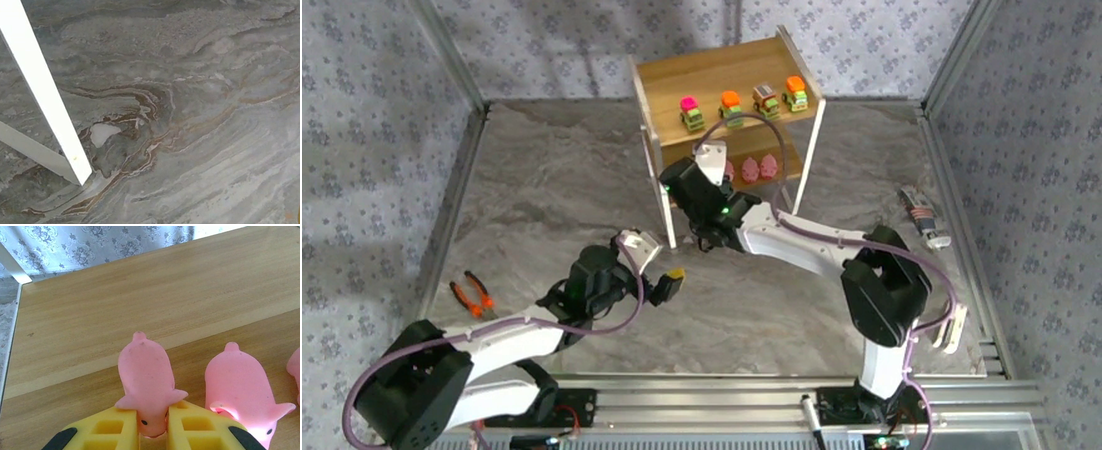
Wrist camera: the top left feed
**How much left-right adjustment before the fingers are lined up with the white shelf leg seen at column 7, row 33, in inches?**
left by 1.7 inches

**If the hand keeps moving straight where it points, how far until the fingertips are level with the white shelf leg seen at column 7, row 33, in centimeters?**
around 3.5 centimeters

